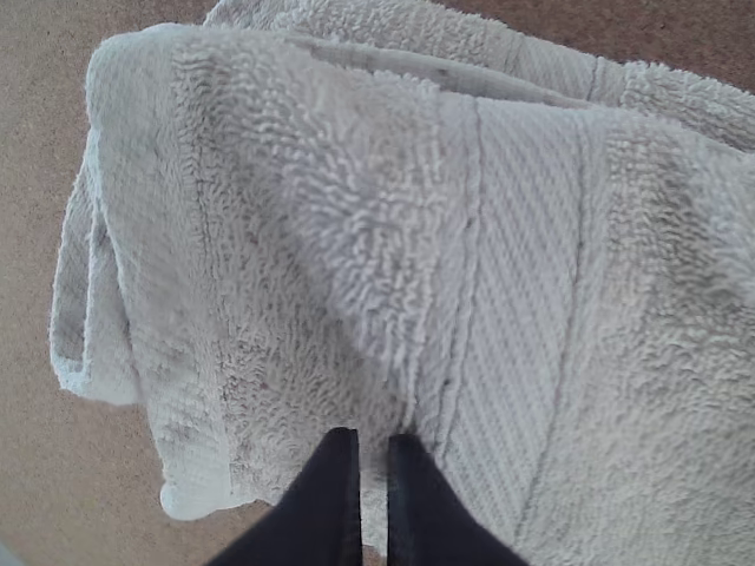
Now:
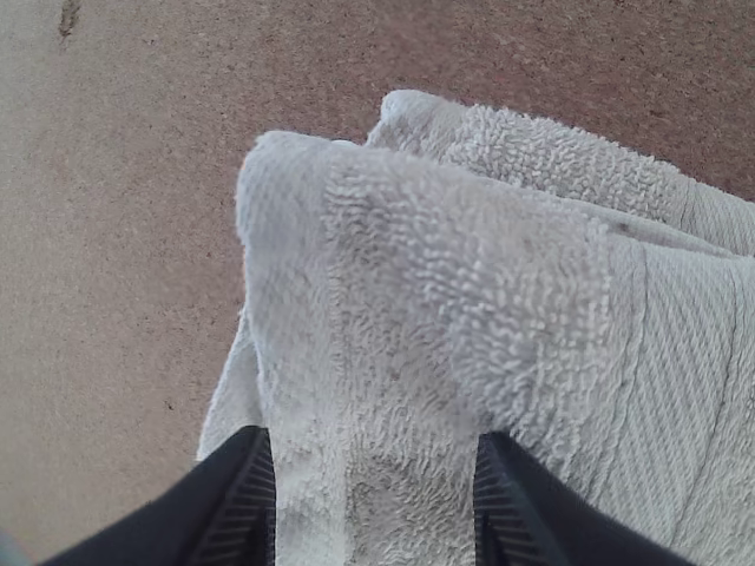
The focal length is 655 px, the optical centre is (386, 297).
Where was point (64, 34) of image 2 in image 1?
out of view
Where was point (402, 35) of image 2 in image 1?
out of view
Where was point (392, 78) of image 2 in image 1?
out of view
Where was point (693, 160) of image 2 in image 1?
[533, 21]
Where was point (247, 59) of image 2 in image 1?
out of view
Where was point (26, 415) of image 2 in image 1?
out of view
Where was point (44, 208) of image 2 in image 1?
out of view
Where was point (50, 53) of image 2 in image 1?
out of view
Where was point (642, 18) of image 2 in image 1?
out of view
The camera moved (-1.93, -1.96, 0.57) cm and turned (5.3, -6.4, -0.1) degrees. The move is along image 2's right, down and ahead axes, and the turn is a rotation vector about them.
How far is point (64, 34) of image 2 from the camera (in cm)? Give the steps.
Match in image 1: out of view, so can't triangulate
Depth by eye ≈ 20.1 cm
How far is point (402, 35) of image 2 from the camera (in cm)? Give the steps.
Match in image 1: out of view, so can't triangulate
Depth by eye ≈ 14.9 cm
